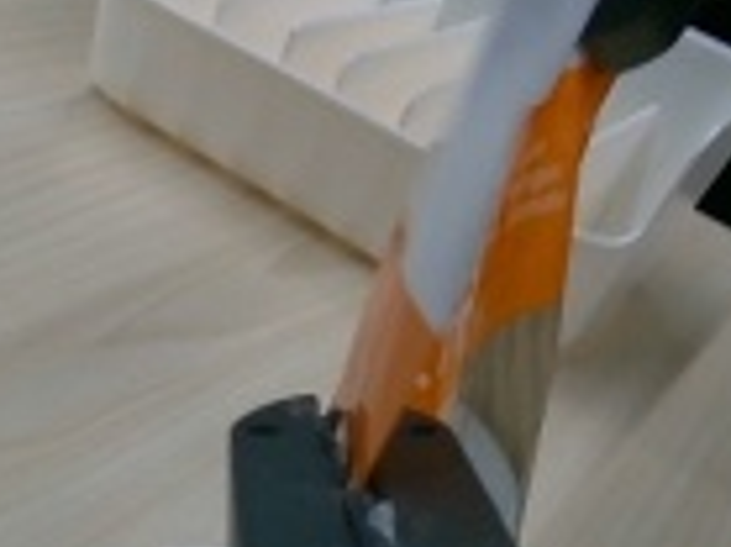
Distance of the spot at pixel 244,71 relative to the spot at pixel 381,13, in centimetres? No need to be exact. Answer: 9 centimetres
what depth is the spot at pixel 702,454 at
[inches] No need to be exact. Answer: 15 inches
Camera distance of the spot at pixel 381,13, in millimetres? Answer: 472 millimetres
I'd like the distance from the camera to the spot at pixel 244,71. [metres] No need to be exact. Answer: 0.41 metres
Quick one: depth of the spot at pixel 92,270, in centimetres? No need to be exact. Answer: 35 centimetres
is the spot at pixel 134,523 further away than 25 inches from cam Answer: No
